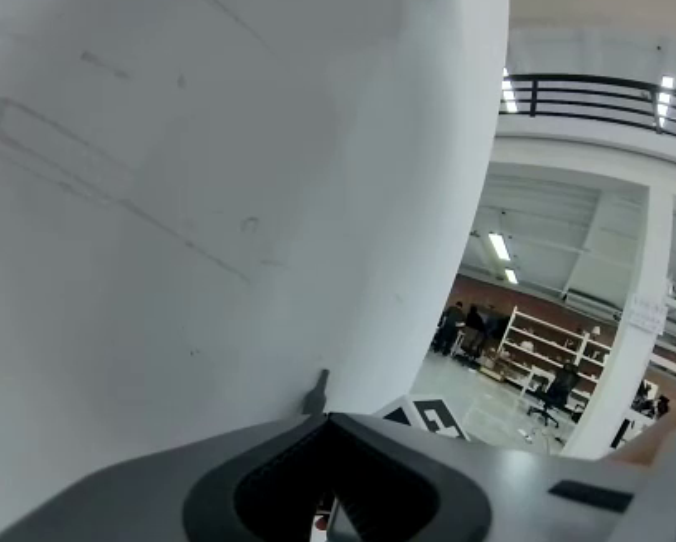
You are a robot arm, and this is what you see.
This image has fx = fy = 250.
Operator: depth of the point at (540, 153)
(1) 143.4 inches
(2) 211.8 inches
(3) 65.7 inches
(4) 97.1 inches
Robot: (3)
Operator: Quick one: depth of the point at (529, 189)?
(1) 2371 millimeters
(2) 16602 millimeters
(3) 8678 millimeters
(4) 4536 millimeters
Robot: (1)
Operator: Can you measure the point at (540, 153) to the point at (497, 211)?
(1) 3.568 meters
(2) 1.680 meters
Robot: (2)
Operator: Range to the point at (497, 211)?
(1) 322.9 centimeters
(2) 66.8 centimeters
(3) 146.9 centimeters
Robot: (1)
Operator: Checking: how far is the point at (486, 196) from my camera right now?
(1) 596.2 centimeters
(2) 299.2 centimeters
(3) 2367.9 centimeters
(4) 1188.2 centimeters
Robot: (2)
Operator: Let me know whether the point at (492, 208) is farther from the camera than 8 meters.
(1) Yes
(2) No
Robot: (2)
